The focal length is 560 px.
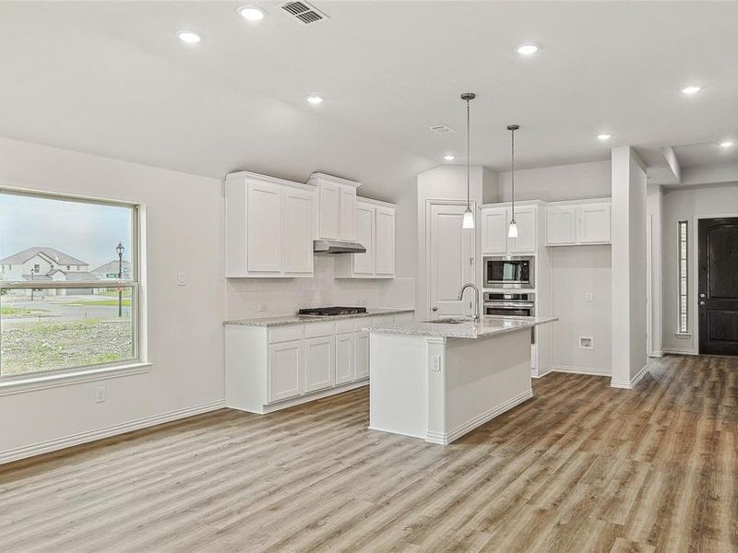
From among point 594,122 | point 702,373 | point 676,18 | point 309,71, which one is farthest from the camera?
point 702,373

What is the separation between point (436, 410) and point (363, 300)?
10.9 feet

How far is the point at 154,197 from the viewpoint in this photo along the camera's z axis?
4995 millimetres

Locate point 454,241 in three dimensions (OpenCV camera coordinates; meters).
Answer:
(1.17, -0.49, 7.60)

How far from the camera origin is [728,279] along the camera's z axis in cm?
875

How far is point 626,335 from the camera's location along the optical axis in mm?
6484

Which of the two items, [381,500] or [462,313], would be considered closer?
[381,500]

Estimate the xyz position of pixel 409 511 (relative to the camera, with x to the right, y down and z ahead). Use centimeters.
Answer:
(23, 132, 310)

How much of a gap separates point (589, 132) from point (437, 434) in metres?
3.64

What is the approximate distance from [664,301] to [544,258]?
336 cm

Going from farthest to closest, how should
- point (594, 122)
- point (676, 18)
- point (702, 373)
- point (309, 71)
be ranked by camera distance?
point (702, 373) > point (594, 122) > point (309, 71) > point (676, 18)

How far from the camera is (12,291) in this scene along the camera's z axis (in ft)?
13.6

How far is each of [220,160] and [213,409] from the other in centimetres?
242

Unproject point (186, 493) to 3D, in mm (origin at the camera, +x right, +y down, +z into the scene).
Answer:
(-1103, 1317, 3407)

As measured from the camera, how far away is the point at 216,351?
5.58 m

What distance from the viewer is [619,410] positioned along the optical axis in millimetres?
5360

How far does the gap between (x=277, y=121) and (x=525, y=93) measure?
222cm

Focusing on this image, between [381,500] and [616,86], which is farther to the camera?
[616,86]

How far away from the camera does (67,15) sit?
3285mm

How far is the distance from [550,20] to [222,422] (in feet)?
13.5

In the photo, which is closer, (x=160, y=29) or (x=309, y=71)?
(x=160, y=29)

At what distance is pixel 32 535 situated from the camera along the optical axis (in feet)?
9.46

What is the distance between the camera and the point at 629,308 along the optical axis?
6487 mm
